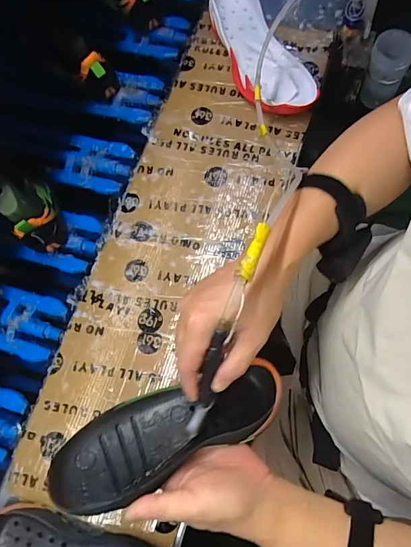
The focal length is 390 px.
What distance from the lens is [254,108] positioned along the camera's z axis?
23.31 inches

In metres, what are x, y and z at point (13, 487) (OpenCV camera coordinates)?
(-0.230, 0.260, 0.497)

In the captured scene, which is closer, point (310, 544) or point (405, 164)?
point (310, 544)

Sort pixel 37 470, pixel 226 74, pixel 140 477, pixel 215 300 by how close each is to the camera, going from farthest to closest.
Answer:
1. pixel 226 74
2. pixel 37 470
3. pixel 140 477
4. pixel 215 300

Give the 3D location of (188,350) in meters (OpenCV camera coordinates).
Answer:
(-0.012, 0.064, 0.330)

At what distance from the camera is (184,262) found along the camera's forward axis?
1.803 feet

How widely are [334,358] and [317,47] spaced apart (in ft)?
1.59

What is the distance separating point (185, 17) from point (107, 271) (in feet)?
1.65

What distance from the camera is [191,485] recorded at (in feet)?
1.16

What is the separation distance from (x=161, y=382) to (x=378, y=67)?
0.62 metres

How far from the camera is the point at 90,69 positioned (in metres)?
0.59

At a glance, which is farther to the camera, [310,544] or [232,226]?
[232,226]

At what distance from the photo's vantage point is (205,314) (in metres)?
0.32

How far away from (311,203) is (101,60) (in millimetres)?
446

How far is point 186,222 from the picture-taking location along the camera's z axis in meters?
0.56

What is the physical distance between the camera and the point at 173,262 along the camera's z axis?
552 mm

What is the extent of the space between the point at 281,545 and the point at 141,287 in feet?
1.12

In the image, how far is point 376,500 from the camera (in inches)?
18.03

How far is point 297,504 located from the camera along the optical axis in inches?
14.03

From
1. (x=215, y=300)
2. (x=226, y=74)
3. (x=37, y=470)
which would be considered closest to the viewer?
(x=215, y=300)

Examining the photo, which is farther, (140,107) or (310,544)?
(140,107)

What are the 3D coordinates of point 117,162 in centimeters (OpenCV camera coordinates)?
(-13.7, -17.9, 64.2)

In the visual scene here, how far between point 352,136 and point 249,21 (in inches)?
13.44
